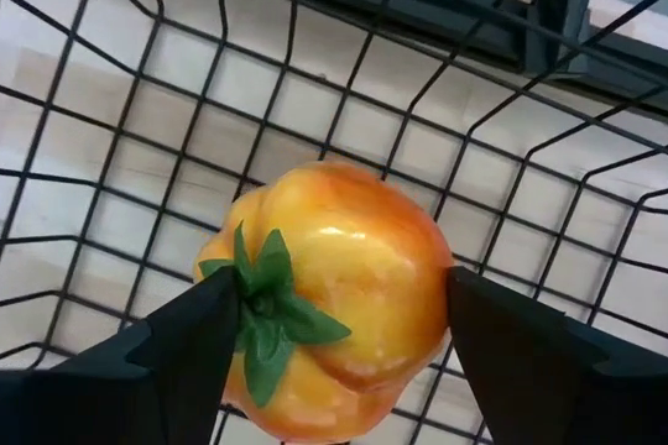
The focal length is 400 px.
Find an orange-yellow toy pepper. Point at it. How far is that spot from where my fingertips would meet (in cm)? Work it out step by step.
Where the fingertips would meet: at (352, 288), depth ≈ 10.9 cm
Orange-yellow toy pepper: at (360, 260), depth ≈ 9.6 cm
Forward = object depth - fingertip depth = 9.6 - 10.9 = -1.3 cm
Right of the fingertips ≈ 0.1 cm
Down from the fingertips ≈ -0.9 cm
Distance = sqrt(forward^2 + right^2 + down^2) = sqrt((-1.3)^2 + 0.1^2 + (-0.9)^2) = 1.6 cm
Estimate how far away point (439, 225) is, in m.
0.178
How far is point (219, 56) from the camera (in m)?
0.170
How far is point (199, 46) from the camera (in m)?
0.170
